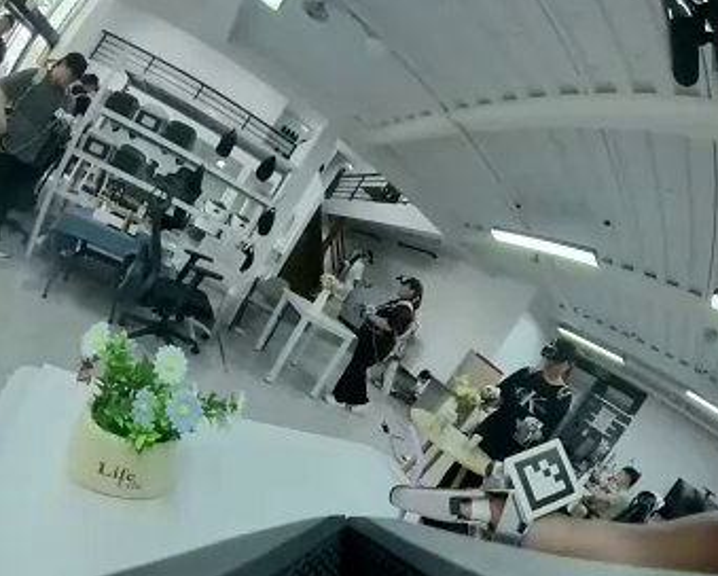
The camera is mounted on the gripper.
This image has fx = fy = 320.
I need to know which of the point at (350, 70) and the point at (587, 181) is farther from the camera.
The point at (350, 70).
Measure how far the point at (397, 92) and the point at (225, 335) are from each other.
9.5 ft.
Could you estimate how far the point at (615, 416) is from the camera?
13.0 ft.
